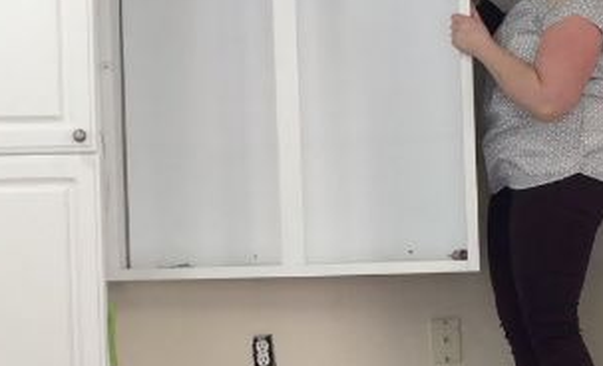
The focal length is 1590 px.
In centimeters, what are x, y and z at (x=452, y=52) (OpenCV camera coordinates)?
(33, -28, 348)

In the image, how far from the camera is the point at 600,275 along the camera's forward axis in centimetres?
379

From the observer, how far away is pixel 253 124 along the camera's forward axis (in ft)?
11.6

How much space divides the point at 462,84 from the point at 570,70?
31cm

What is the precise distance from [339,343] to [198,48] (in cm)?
77

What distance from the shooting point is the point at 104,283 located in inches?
125

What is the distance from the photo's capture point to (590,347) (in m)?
3.80

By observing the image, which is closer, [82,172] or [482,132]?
[82,172]

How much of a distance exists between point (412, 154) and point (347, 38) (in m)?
0.29

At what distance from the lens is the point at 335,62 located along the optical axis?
3.52m

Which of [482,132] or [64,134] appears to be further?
[482,132]

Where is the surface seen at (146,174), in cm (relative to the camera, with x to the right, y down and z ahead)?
(-35, -2, 354)

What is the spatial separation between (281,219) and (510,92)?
582 mm

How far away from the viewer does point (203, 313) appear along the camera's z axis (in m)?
3.72

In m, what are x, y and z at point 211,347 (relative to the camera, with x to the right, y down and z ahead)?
(-0.21, 0.38, 3.73)

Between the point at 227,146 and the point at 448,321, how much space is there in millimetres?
696

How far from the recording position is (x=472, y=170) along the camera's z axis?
11.3ft

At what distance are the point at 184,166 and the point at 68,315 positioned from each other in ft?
1.75

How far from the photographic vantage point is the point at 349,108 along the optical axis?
3.52 meters

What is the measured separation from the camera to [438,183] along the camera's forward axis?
3.51 meters
